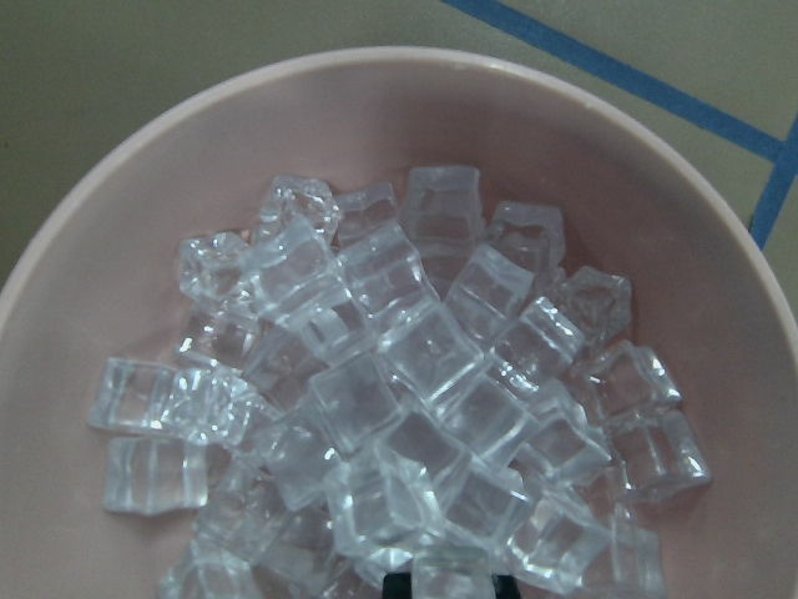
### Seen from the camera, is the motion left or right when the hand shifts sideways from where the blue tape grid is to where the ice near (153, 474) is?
left

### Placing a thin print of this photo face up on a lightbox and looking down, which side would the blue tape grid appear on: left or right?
right

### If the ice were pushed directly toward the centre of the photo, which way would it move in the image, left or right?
right

